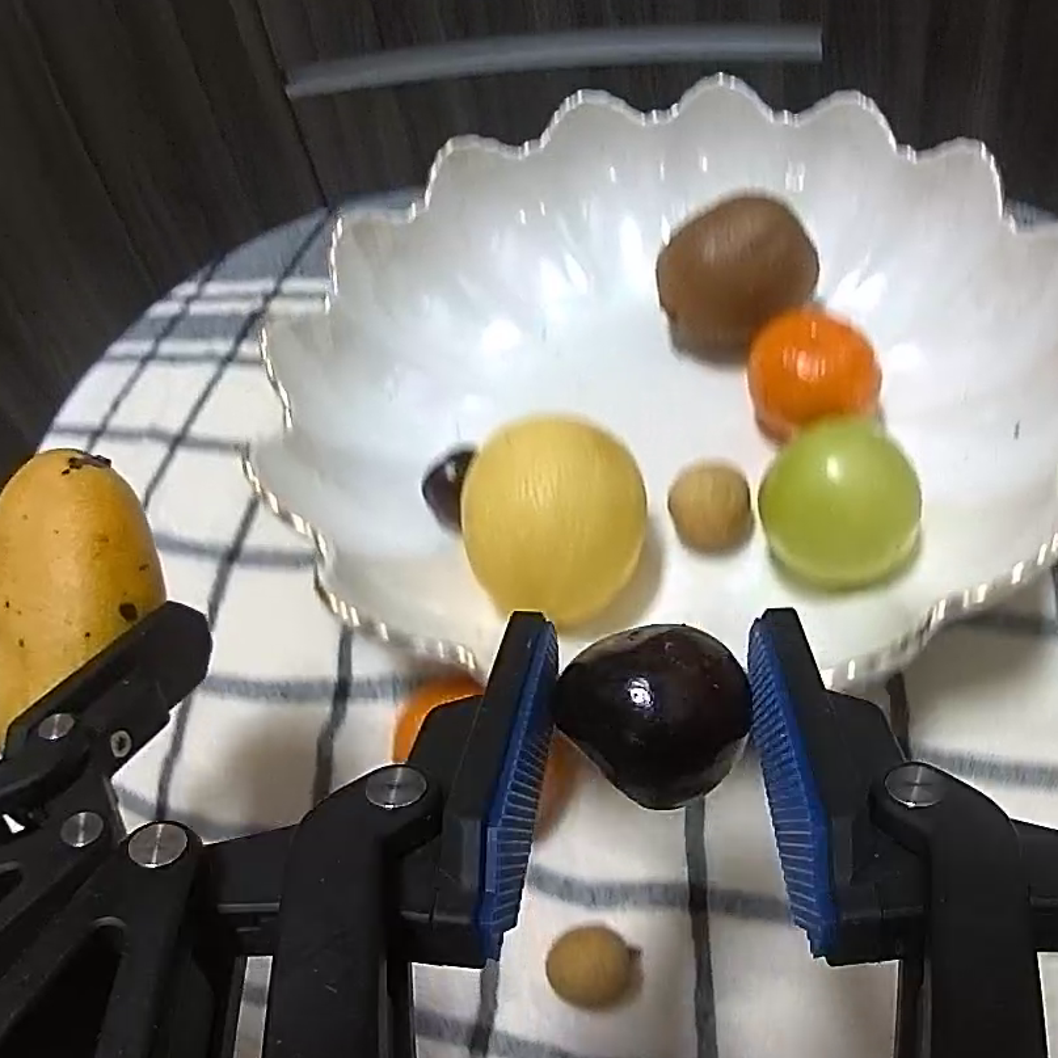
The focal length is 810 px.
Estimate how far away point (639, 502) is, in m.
0.234
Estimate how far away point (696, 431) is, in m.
0.298
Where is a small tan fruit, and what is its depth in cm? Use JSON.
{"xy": [590, 966], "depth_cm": 16.8}
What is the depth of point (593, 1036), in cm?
16.8
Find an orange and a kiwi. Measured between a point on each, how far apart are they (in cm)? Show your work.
Orange: pixel (809, 363), depth ≈ 26.6 cm
Kiwi: pixel (737, 262), depth ≈ 29.2 cm
Difference in the image plane ≈ 4.4 cm
Depth difference = 29.2 − 26.6 = 2.6 cm
Distance = √(difference in the image plane² + depth difference²) = √(4.4² + 2.6²) = 5.1 cm
